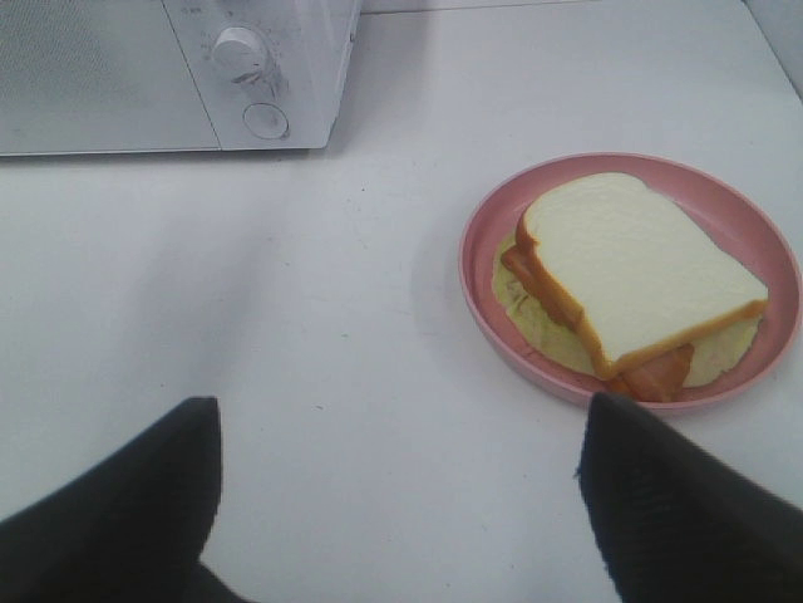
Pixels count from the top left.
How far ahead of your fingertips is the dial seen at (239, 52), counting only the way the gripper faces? Approximately 373 millimeters.
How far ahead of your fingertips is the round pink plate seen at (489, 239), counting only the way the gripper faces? Approximately 325 millimeters.
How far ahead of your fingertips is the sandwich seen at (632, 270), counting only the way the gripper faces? Approximately 247 millimeters.
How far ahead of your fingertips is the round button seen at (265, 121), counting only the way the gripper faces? Approximately 423 millimeters.
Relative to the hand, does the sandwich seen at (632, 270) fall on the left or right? Right.
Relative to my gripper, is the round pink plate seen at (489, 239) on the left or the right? Right.
